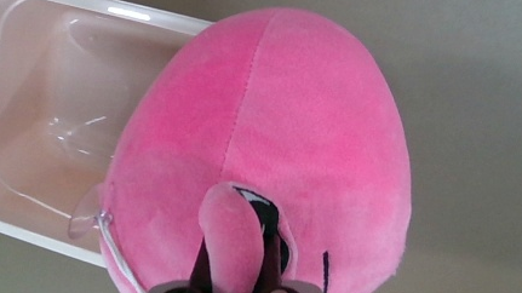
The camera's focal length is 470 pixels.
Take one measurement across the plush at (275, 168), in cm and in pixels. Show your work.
Physical size ≈ 14.9 cm
Opposite edges: (112, 277), (390, 92)
Size in pixels = √((390 − 112)² + (277 − 92)²) = 334 px
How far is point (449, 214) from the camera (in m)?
0.507
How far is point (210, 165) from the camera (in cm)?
17.7
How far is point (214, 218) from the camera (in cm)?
14.5
